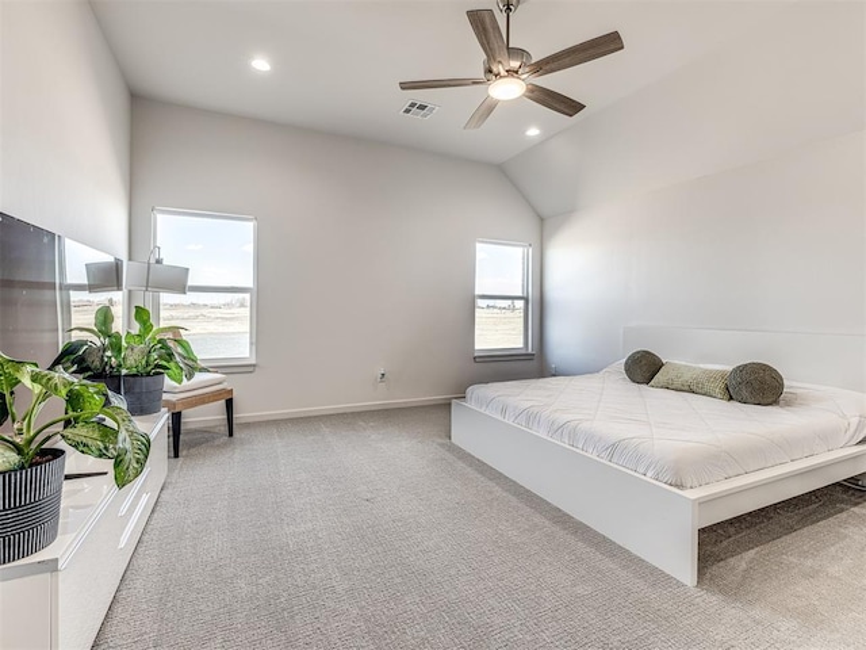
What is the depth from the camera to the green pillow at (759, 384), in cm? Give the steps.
Edges: (727, 384), (784, 384)
True span across the line of sight ≈ 38.6 cm
Apparent span = 784 - 727 = 57 px
Focal length ≈ 430 px
Depth = focal length · true span / apparent span = 430 · 38.6 / 57 = 291.2 cm
